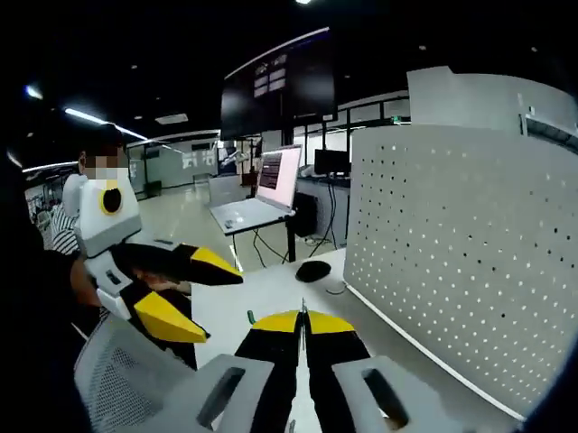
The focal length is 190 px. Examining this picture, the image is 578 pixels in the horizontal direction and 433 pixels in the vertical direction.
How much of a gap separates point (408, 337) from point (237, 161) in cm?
461.1

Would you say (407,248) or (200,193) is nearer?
(407,248)

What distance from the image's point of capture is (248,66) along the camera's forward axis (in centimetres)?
59.8

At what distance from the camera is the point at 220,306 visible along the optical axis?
1.255 ft

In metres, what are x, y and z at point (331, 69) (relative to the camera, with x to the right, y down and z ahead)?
(0.094, -0.428, 0.406)

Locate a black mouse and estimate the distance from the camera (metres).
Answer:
(313,269), 0.519 metres

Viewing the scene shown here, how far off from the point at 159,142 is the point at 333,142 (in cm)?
507.2

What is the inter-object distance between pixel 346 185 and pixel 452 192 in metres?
2.215

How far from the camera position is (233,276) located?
13.6 cm

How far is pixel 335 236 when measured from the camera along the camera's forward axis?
2548mm

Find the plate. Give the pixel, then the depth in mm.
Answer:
[452, 262], 201 mm

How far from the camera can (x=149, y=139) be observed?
407.8 centimetres

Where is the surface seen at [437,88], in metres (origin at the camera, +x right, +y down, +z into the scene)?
(1.953, -1.858, 1.640)

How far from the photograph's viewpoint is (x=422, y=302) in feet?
0.825

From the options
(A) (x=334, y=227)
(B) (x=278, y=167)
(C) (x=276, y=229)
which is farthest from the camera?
(C) (x=276, y=229)

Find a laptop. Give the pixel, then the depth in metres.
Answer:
[261, 194], 0.880 metres

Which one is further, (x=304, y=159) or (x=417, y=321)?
(x=304, y=159)

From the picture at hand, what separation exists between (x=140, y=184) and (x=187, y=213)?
8.226ft

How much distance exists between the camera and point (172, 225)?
10.284ft

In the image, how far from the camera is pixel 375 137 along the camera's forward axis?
0.307 m
